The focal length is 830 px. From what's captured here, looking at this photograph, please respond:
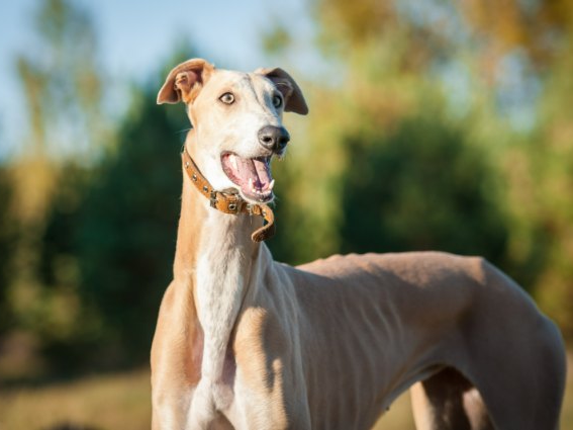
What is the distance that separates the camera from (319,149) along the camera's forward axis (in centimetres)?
1896

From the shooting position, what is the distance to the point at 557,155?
1957 centimetres

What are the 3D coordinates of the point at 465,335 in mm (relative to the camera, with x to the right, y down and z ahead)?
(1091, 733, 5061)

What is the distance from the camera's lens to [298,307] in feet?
14.4

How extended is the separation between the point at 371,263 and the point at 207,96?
166 cm

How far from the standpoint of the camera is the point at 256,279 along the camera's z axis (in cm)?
399

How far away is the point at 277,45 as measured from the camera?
103 feet

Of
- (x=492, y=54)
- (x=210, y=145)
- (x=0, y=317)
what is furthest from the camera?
(x=492, y=54)

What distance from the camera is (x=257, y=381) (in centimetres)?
379

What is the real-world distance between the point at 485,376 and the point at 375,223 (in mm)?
12319

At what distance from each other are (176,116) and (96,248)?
9.59ft

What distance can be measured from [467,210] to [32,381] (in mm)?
9437

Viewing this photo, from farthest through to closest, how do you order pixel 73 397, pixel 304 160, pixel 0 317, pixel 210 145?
pixel 304 160 > pixel 0 317 > pixel 73 397 > pixel 210 145

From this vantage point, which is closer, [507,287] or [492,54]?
[507,287]

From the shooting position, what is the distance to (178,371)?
3835 millimetres

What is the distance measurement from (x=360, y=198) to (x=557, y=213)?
5.24 m

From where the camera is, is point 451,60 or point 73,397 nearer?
point 73,397

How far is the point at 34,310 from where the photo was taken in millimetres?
17596

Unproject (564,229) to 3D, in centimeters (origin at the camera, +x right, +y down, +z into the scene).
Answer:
(648, 33, 1933)

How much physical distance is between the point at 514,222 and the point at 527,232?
19.9 inches

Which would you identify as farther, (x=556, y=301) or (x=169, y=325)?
(x=556, y=301)

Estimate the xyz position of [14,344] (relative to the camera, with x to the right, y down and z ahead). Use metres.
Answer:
(-5.76, 2.74, 17.68)

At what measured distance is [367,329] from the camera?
482cm
